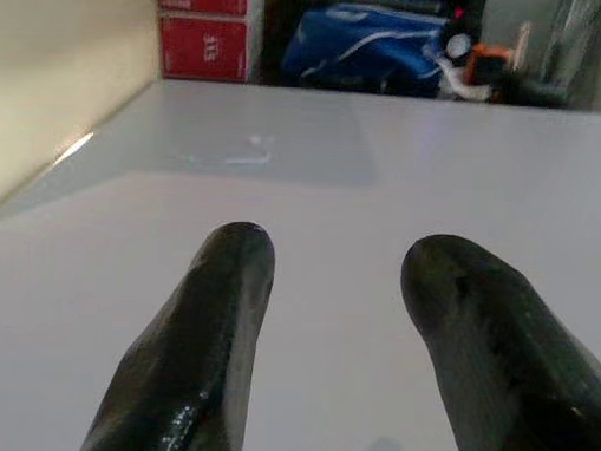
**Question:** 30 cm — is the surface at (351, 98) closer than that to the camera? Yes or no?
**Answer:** no

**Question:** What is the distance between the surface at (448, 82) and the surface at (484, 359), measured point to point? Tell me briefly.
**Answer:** The distance is about 87.6 cm.

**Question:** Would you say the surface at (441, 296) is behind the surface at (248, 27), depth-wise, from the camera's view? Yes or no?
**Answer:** no

